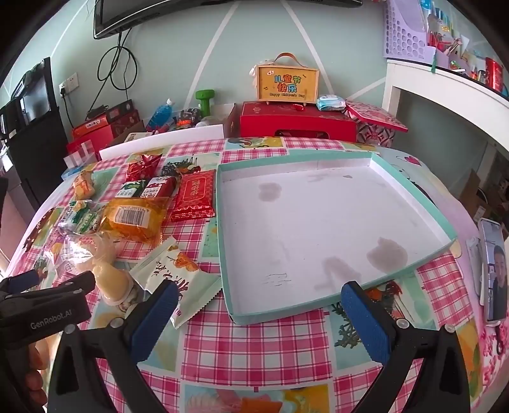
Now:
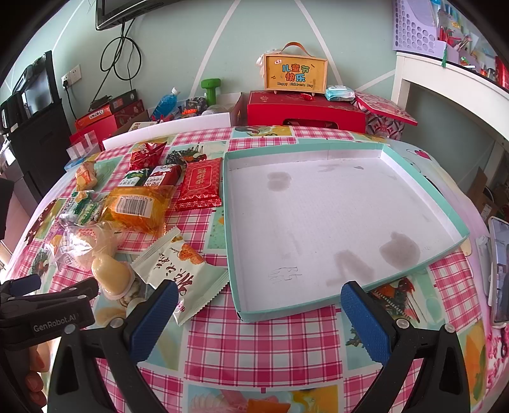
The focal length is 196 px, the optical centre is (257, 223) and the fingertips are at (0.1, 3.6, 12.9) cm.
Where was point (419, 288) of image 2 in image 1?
[406, 290]
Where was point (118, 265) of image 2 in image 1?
[117, 272]
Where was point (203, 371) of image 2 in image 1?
[199, 371]
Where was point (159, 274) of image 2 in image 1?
[157, 281]
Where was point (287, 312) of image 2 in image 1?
[278, 314]
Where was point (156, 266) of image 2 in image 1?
[153, 273]
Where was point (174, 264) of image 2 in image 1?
[170, 271]
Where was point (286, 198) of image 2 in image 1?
[276, 208]
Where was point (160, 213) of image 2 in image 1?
[157, 223]
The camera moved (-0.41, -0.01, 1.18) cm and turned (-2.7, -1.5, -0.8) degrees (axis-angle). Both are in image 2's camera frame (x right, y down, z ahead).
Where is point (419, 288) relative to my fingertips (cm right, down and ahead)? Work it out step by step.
In image 1: (406, 290)
Lens distortion: too large to triangulate
Depth by eye ≈ 14.1 cm
Right of the camera ≈ 16.4 cm
Down from the camera ≈ 6.6 cm
From the fingertips = (right, down, depth) - fingertips = (16.4, 6.6, 14.1) - (0.1, 3.6, 12.9) = (16.3, 3.0, 1.2) cm
Between the fingers? no
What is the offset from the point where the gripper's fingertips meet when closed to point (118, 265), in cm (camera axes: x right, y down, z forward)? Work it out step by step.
In image 1: (117, 272)
Lens distortion: too large to triangulate
Depth by eye ≈ 15.9 cm
Right of the camera ≈ -14.1 cm
Down from the camera ≈ 4.2 cm
From the fingertips = (right, down, depth) - fingertips = (-14.1, 4.2, 15.9) - (0.1, 3.6, 12.9) = (-14.2, 0.6, 3.0) cm
Between the fingers? no
